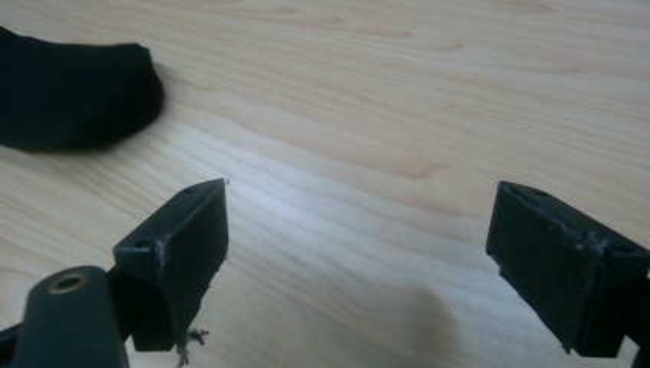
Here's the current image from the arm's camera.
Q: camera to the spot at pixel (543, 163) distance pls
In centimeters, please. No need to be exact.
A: Depth: 15 centimeters.
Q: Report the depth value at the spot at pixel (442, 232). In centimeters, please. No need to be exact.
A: Maybe 14 centimeters.
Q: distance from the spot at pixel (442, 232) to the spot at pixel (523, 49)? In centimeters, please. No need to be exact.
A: Best guess: 14 centimeters.
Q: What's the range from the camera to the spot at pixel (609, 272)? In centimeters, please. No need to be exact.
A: I'd estimate 6 centimeters.
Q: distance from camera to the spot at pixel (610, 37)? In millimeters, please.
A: Close to 205 millimeters.
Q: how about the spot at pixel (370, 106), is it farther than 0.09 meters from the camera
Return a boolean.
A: True
